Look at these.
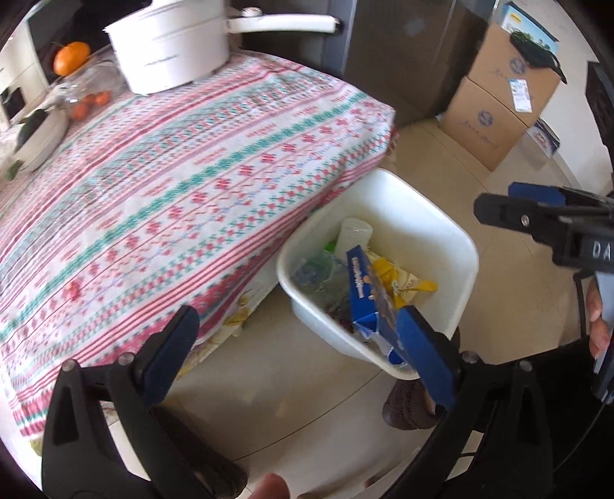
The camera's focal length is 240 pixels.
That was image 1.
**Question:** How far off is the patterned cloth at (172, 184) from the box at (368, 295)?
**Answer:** 0.237 meters.

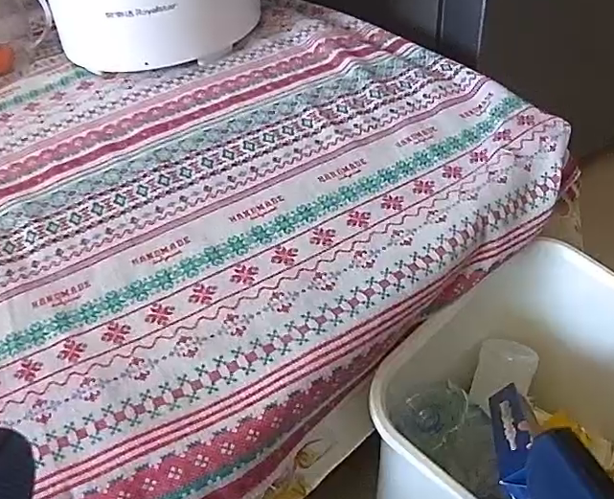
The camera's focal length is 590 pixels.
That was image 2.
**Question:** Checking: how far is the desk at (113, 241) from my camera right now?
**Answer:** 0.381 meters.

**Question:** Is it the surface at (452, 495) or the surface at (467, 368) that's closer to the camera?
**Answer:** The surface at (452, 495).

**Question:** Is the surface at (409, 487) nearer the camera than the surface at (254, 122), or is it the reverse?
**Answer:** The surface at (409, 487).

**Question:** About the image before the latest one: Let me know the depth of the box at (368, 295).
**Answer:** 0.224 meters.

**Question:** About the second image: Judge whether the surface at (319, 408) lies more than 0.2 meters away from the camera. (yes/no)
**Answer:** Yes.

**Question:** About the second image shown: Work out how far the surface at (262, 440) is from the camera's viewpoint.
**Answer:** 0.290 meters.

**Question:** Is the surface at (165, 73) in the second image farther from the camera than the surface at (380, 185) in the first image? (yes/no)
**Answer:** Yes.

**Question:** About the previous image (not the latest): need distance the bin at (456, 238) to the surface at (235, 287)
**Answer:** 0.303 meters.

